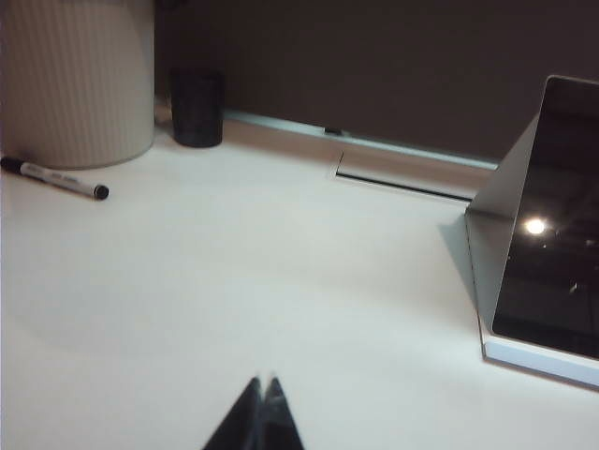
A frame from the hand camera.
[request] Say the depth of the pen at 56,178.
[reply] 19.5 in
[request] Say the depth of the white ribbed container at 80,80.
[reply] 18.9 in
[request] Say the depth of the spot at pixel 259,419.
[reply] 3.6 in
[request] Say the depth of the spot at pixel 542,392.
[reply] 13.1 in
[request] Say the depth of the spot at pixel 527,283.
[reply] 14.9 in
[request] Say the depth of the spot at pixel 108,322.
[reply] 13.5 in
